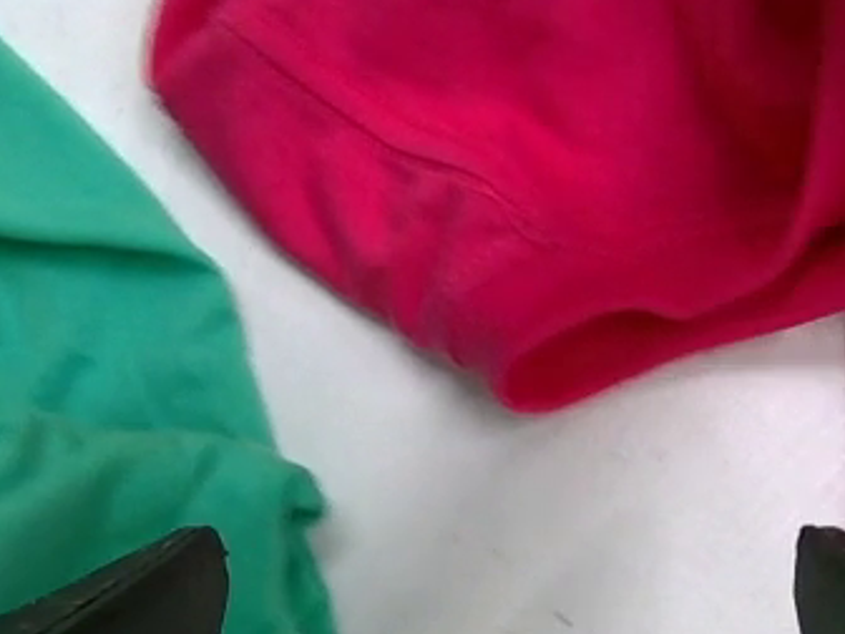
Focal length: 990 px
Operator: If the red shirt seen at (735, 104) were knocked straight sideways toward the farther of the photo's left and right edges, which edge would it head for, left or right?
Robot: left
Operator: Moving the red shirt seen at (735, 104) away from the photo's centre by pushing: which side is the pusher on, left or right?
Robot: left
